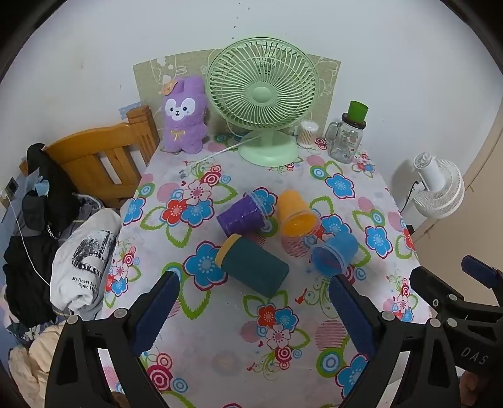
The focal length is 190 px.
To get rid of the blue cup @ (341,245) with a single half-width crop, which side should I cut away, left or right?
Right.
Which of the orange cup @ (299,220) or the plush toy @ (185,104) sits with a smaller gap to the image's lower border?
The orange cup.
If objects were handed over in order from the top of the image to the bottom, which of the orange cup @ (299,220) or the plush toy @ (185,104) would be handed over last?
The orange cup.
If crop_x is updated from the blue cup @ (341,245)'s center x to the plush toy @ (185,104)'s center x, does the crop move toward the right or left?
Left.
After a 90-degree counterclockwise rotation of the image, is the plush toy @ (185,104) positioned above or below the orange cup @ (299,220)?
Below.
